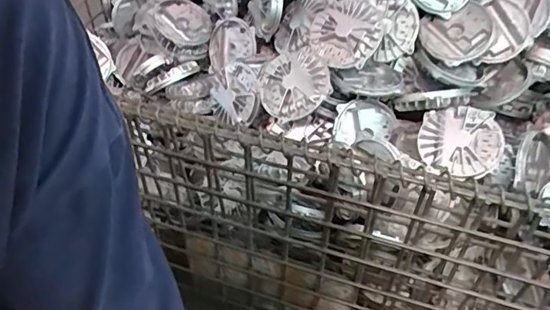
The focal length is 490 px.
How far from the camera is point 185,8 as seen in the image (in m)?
1.00

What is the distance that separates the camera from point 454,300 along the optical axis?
672 millimetres

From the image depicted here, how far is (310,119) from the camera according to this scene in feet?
2.47

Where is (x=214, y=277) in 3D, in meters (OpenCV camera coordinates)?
(-0.092, 0.184, 0.734)

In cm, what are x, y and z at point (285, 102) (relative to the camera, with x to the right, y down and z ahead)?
(1.6, -7.8, 72.5)

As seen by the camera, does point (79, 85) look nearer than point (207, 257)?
Yes

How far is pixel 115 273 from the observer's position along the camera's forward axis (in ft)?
0.92

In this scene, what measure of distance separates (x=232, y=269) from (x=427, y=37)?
19.47 inches

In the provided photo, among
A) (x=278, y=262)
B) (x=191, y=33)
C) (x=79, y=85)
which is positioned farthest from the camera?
(x=191, y=33)

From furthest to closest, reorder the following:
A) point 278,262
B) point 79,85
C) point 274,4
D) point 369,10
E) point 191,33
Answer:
point 191,33
point 274,4
point 369,10
point 278,262
point 79,85

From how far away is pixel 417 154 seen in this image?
26.08 inches

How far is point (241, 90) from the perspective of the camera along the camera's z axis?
0.80 meters

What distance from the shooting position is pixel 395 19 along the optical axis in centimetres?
79.3

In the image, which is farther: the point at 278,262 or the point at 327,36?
the point at 327,36

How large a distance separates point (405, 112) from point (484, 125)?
0.11m

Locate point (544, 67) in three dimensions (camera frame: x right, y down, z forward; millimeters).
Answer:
(406, -132, 730)

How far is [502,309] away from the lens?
2.110 ft

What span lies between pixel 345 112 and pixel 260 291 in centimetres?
29.0

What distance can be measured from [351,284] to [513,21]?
52.9 centimetres

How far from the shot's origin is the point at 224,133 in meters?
0.54

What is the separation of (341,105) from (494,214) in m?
0.27

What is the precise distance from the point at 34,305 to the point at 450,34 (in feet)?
2.35

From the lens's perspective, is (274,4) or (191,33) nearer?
(274,4)
